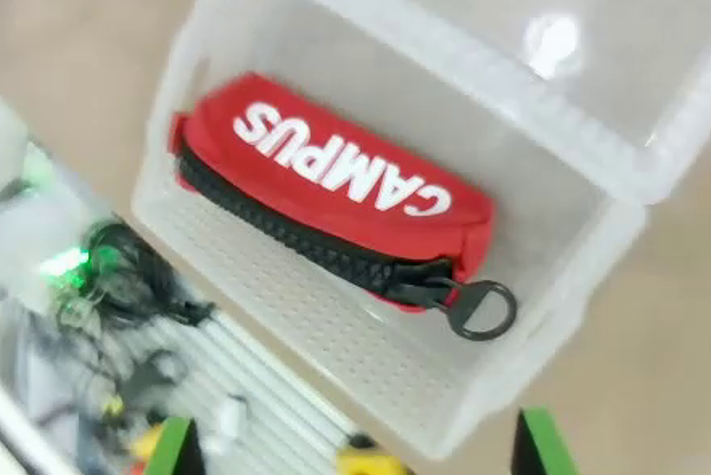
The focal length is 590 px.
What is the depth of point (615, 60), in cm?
30.2
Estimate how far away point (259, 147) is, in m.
0.37
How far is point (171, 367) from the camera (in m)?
0.79
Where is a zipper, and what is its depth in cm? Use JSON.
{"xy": [407, 282], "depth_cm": 31.7}
